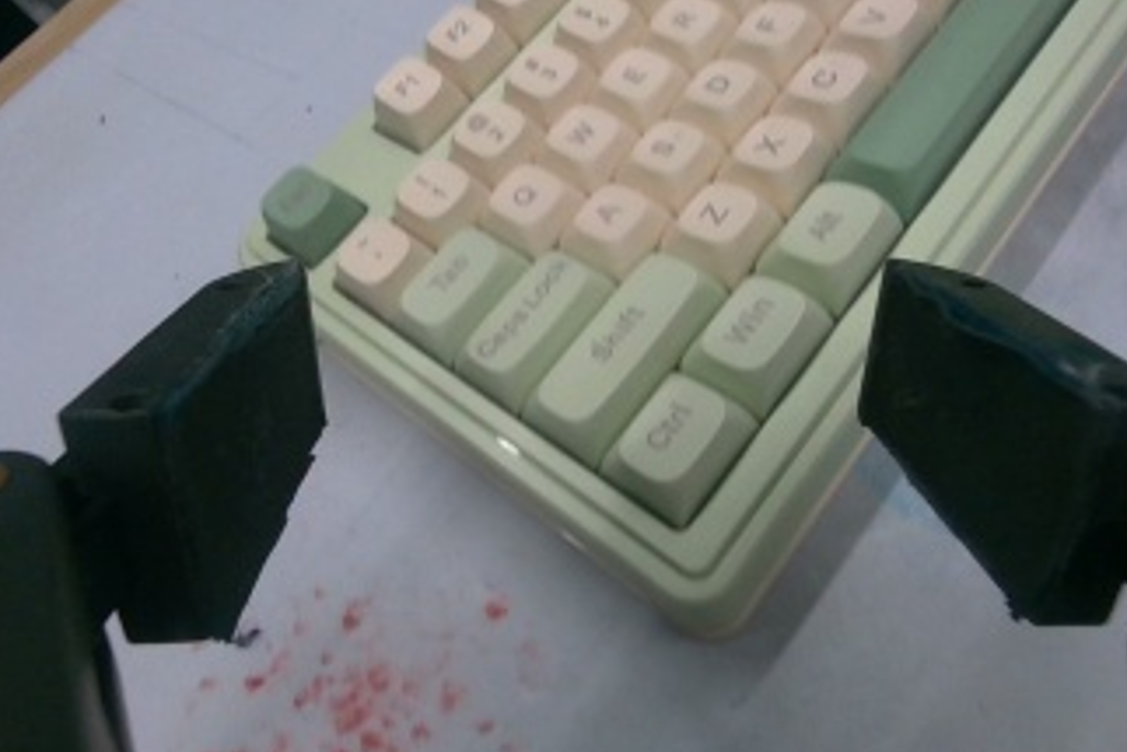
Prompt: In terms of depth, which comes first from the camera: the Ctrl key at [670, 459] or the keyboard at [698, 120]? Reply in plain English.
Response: Depth-wise, of the Ctrl key at [670, 459] and the keyboard at [698, 120], the nearer is the Ctrl key.

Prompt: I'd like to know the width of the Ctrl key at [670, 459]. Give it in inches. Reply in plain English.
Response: Edge to edge, the Ctrl key at [670, 459] spans 0.7 in.

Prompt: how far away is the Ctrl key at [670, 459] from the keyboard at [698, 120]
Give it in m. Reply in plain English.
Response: The direct distance between the keyboard at [698, 120] and the Ctrl key at [670, 459] works out to 0.075 m.

